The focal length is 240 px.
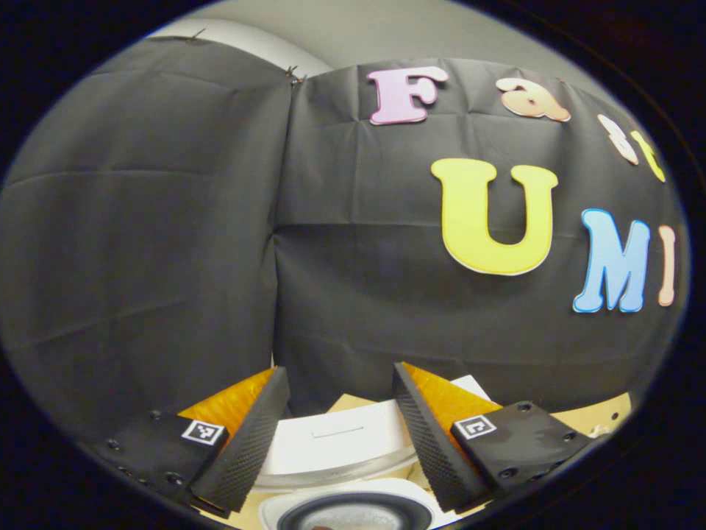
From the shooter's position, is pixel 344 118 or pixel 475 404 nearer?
pixel 475 404

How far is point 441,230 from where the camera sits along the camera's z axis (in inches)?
21.92

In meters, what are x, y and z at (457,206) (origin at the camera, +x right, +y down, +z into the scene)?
(0.265, -0.166, 0.531)

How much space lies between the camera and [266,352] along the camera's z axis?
0.74 m

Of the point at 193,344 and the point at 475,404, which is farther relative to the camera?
the point at 193,344

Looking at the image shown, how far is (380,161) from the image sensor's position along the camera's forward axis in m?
0.61

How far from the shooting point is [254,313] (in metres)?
0.70

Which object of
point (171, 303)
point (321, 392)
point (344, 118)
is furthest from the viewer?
point (321, 392)

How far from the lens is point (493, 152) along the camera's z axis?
0.48m

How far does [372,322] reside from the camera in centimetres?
64.7

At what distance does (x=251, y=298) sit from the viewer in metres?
0.69

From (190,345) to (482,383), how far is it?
848mm

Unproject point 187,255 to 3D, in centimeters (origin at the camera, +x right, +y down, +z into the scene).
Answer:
(-43.3, -3.0, 50.4)

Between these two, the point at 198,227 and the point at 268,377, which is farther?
the point at 198,227

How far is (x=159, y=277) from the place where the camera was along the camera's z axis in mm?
438

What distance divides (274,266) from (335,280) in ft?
0.77

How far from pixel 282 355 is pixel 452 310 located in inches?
24.86

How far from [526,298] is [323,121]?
90.2 cm

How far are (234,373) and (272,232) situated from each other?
563 mm

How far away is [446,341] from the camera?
0.57m

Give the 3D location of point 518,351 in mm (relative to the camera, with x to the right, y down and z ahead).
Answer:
(457, 258, 477)

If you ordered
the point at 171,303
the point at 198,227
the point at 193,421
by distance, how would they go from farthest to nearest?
1. the point at 198,227
2. the point at 171,303
3. the point at 193,421

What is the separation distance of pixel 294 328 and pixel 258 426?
2.372ft
